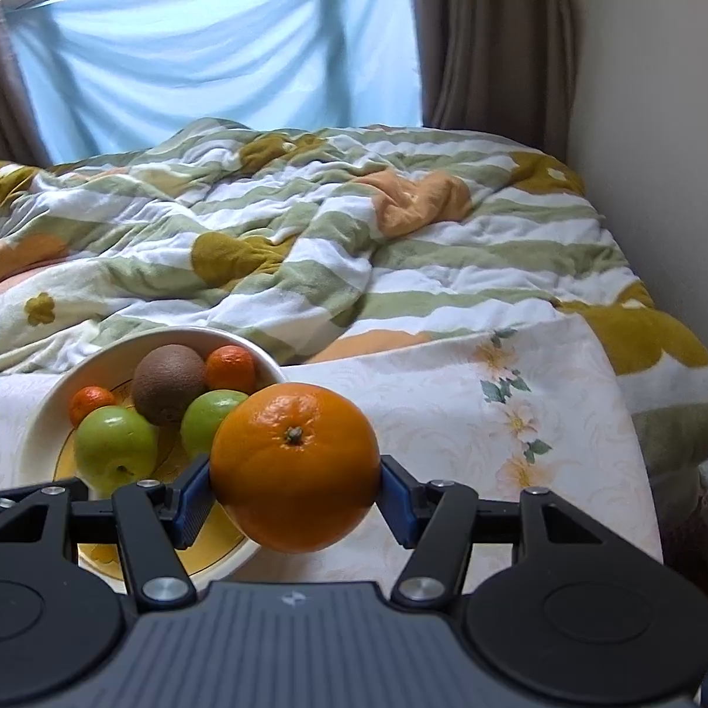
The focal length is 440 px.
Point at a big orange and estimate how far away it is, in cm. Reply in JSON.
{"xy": [297, 455], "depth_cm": 11.1}
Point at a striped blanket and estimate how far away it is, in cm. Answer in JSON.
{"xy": [330, 244], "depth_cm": 62.4}
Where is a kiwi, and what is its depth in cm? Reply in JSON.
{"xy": [167, 381], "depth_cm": 26.3}
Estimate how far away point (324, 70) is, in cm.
112.4
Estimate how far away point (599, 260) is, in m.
0.579
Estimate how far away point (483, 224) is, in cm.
69.1
